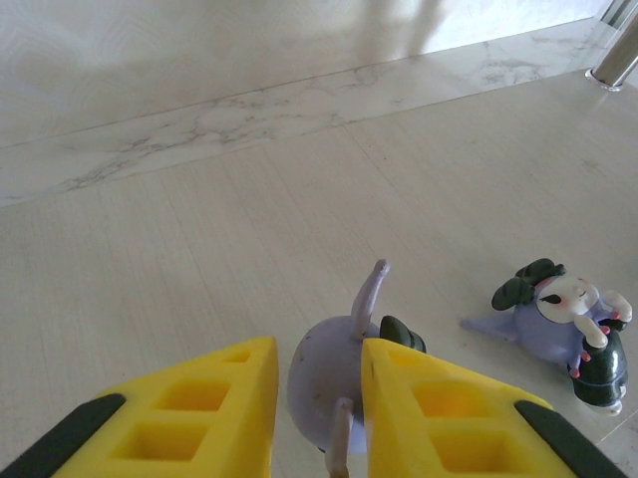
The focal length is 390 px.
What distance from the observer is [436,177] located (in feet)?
0.74

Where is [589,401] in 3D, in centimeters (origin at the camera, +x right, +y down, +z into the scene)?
(10.5, 6.4, 14.9)

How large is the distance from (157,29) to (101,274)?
20.1 centimetres

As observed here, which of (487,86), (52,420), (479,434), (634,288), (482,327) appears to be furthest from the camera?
(487,86)

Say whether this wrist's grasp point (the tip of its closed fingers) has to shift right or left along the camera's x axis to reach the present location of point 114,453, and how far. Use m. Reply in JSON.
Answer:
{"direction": "left", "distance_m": 0.028}

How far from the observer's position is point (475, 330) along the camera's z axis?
6.63 inches

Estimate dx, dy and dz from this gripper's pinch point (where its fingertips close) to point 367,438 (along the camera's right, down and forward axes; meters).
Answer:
(0.010, 0.016, -0.007)

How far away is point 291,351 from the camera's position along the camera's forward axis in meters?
0.15

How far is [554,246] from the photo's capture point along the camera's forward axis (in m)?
0.20

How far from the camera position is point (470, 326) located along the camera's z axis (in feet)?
0.55

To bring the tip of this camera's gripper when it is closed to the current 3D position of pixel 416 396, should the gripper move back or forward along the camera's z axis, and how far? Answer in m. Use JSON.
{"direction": "back", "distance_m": 0.028}

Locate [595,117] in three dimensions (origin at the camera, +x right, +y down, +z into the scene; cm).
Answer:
(20.7, -9.0, 28.8)

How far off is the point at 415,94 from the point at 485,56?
0.14m

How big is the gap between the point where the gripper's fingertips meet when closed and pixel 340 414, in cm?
1.3

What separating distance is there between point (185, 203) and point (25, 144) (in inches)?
7.33

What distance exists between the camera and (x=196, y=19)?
28.5 cm

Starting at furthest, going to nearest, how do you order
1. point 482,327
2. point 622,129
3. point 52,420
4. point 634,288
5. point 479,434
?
point 622,129 > point 634,288 > point 482,327 > point 52,420 > point 479,434

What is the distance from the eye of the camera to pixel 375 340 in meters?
0.09

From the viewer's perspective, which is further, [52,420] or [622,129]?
[622,129]

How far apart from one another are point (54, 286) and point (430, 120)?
22.8cm

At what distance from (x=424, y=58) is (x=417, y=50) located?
0.039 feet

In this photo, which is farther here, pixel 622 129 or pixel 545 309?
pixel 622 129

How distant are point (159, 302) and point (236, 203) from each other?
61mm

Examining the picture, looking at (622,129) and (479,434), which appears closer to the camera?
(479,434)

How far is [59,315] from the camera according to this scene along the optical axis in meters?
0.15

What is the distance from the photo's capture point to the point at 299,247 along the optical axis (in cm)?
18.3

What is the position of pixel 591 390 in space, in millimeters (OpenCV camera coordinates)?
(104, 58, 146)
